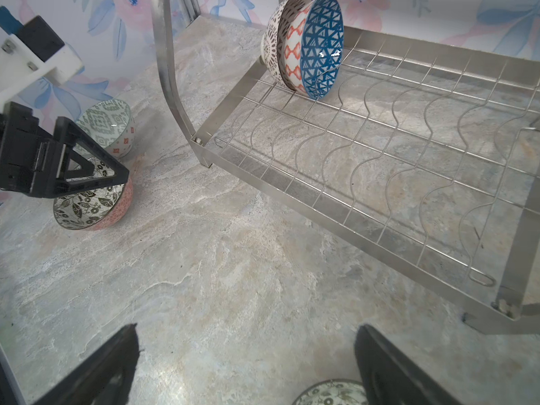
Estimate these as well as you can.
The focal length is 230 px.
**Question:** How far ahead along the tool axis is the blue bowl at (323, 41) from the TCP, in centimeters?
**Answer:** Around 36.3 cm.

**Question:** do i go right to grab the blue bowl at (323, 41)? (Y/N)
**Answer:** Y.

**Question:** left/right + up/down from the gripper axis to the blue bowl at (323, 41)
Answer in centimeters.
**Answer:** Right: 12.3 cm and up: 14.0 cm.

